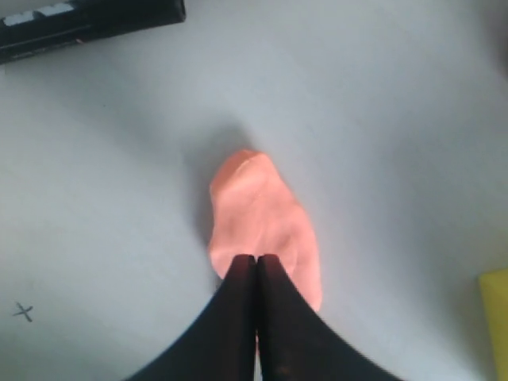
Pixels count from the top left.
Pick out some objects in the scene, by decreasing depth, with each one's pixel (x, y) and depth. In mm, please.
yellow block: [494, 286]; 143 mm
pink cloth: [255, 213]; 142 mm
black marker: [26, 34]; 135 mm

